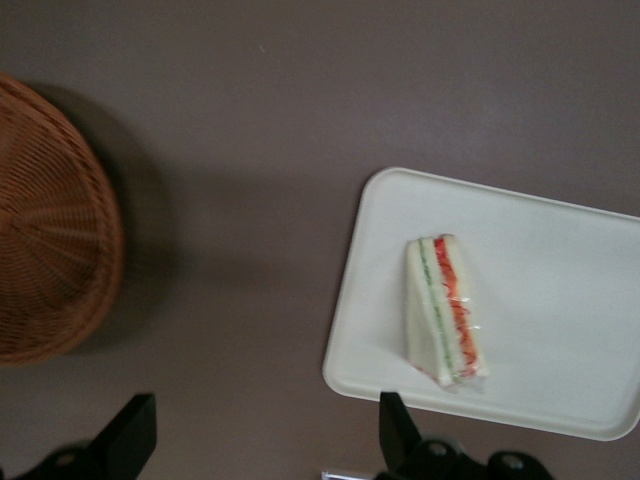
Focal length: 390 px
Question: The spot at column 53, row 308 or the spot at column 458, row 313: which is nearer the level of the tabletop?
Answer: The spot at column 53, row 308 is lower.

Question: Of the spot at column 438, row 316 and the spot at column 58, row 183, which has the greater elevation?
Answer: It's the spot at column 438, row 316.

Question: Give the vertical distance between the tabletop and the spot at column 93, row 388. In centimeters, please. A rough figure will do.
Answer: It's 0 centimeters up.

